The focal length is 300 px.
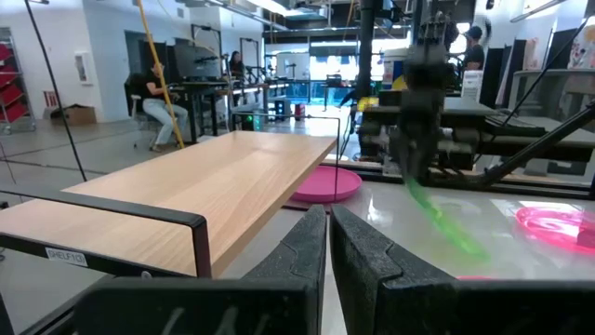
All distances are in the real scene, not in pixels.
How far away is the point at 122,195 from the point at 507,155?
3.528 ft

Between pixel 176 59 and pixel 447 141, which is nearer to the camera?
pixel 447 141

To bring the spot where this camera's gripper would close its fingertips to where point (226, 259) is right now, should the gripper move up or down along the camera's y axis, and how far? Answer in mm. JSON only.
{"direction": "down", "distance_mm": 36}

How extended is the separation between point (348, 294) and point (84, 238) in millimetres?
200

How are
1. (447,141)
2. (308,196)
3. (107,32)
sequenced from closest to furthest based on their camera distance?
(447,141), (308,196), (107,32)

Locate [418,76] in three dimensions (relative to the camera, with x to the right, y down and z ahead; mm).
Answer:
(184, -145, 465)

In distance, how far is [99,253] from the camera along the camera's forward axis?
0.184 metres

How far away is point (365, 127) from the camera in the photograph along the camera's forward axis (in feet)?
1.719

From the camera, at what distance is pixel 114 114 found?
18.748 feet

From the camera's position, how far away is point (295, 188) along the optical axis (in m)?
0.310

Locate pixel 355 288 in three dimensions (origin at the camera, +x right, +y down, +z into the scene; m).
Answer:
(0.013, 0.029, 0.073)

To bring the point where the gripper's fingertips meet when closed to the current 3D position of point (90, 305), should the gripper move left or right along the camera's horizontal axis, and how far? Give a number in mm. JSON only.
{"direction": "left", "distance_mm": 34}

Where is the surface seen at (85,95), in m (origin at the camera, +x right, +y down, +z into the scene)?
(-3.974, -1.379, 5.504)

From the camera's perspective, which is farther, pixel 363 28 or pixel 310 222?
pixel 363 28

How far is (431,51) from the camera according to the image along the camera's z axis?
18.22 inches

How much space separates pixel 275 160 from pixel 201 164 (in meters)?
0.093

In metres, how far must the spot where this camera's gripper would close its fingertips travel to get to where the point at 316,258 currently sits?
0.043

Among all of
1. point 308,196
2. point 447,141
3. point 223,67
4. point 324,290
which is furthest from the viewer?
point 223,67

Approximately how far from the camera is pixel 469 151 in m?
0.471

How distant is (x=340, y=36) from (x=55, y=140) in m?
4.801

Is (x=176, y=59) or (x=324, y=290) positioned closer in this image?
(x=324, y=290)

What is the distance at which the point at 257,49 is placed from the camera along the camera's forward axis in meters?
5.007

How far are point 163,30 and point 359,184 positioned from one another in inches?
226.04

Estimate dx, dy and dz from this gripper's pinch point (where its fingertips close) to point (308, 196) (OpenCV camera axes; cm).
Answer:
(0.6, 3.5, 49.9)

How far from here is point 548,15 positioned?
14.923 ft

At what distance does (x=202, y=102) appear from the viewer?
4412 millimetres

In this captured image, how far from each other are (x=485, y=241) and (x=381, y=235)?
49.4cm
